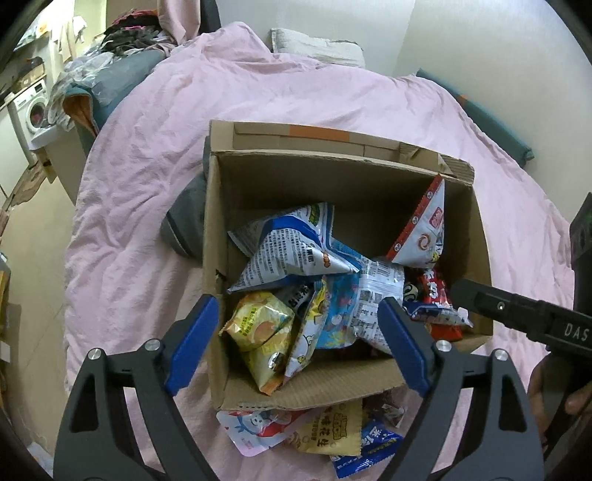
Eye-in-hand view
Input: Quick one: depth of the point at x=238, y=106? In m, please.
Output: 0.462 metres
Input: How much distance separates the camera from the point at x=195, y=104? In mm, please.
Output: 410 millimetres
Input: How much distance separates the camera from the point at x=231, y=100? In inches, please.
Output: 19.2 inches
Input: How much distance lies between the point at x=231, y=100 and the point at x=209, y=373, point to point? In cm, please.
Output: 58.0 centimetres
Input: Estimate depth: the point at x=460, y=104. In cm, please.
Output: 82.5 centimetres
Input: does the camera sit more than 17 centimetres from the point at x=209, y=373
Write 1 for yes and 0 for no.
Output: 0
